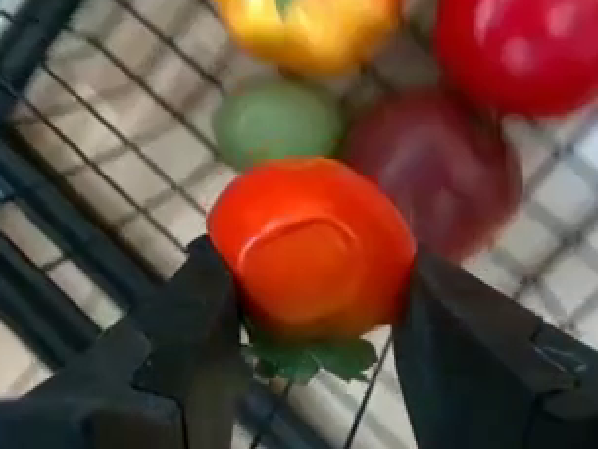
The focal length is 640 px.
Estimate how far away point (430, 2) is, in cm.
27.3
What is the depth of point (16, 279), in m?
0.32
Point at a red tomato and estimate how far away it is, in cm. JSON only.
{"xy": [538, 12], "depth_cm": 20.3}
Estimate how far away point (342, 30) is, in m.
0.23
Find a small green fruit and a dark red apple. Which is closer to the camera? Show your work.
Small green fruit: at (277, 120), depth ~ 25.0 cm
Dark red apple: at (424, 148), depth ~ 22.2 cm
Comparison: 22.2 < 25.0
Closer: dark red apple
